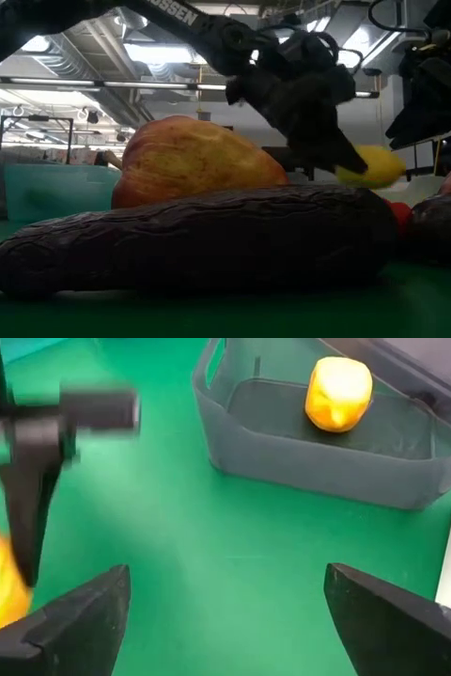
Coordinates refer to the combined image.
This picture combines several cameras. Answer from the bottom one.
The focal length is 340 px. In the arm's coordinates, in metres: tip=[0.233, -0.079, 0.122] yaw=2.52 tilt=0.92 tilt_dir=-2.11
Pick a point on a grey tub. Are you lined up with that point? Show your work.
Grey tub: pixel (338, 432)
Going straight down, the gripper lands at: (228, 662)
Error right in the image ≈ 0.106 m
Error up in the image ≈ 0.189 m
Image right, in the arm's axes = (cos(yaw), sin(yaw)) = (cos(2.52), sin(2.52)) = (-0.813, 0.582)
Image up, in the arm's axes = (-sin(yaw), cos(yaw)) = (-0.582, -0.813)
Move = error right × image right + error up × image up = 0.106 × (-0.813, 0.582) + 0.189 × (-0.582, -0.813) = (-0.196, -0.092) m
New position = tip + move = (0.233, -0.079) + (-0.196, -0.092) = (0.037, -0.171) m
Distance to move = √((-0.196)² + (-0.092)²) = 0.217 m
Lined up (within 0.02 m)? 0.217 ≥ 0.02, so no
